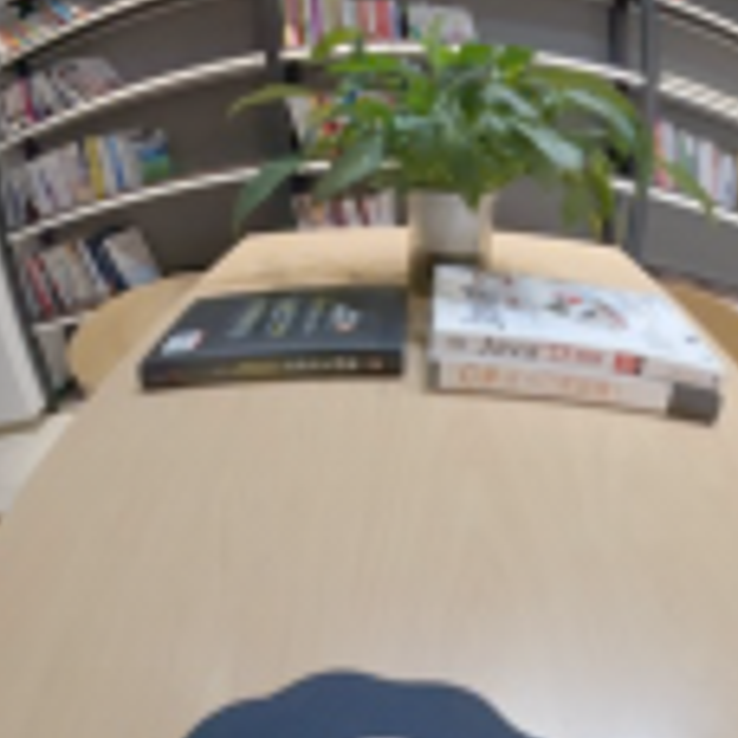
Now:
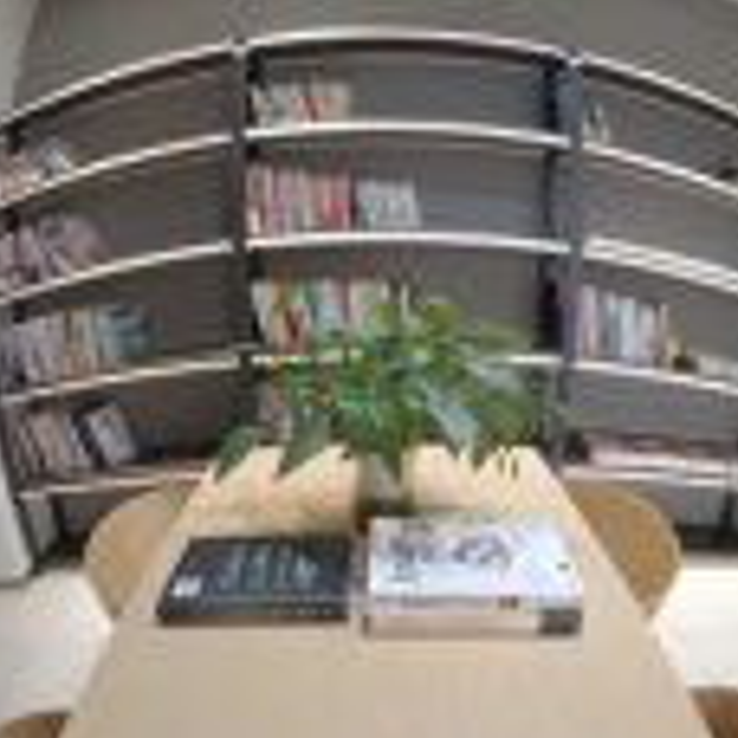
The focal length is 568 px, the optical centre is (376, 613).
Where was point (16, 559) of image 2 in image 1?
[29, 398]
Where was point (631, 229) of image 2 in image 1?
[708, 78]
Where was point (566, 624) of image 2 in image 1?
[700, 410]
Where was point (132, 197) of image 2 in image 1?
[154, 32]
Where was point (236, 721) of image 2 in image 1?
[231, 498]
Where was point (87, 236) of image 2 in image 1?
[104, 70]
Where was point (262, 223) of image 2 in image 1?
[299, 38]
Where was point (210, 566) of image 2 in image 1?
[216, 319]
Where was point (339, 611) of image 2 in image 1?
[392, 363]
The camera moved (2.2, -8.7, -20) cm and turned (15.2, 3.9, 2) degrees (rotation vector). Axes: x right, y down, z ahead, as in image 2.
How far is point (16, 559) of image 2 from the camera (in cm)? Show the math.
Same point in image 1: (29, 398)
Lens distortion: too large to triangulate
Estimated depth: about 213.1 cm
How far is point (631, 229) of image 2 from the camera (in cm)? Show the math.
Same point in image 1: (708, 78)
Lens distortion: too large to triangulate
Estimated depth: about 167.6 cm
